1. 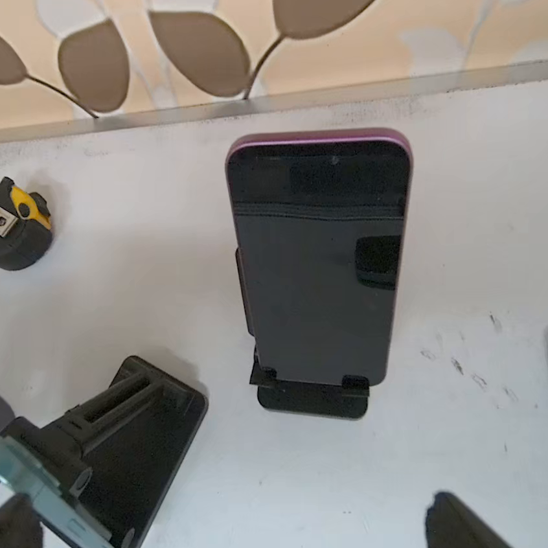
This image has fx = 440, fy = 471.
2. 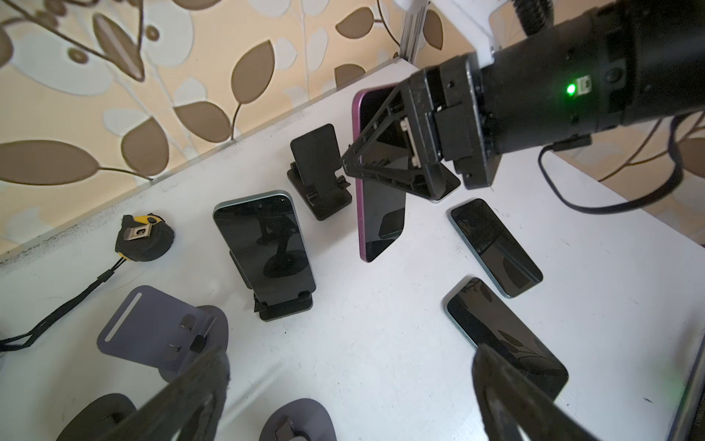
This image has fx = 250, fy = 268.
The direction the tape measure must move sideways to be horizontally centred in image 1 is right.
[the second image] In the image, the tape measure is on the left.
